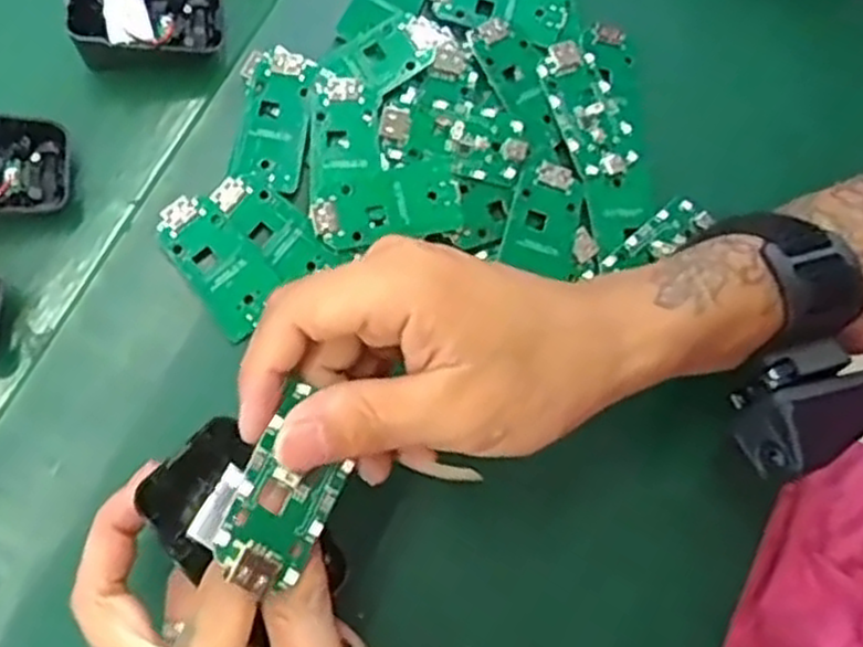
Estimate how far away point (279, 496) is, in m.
0.254
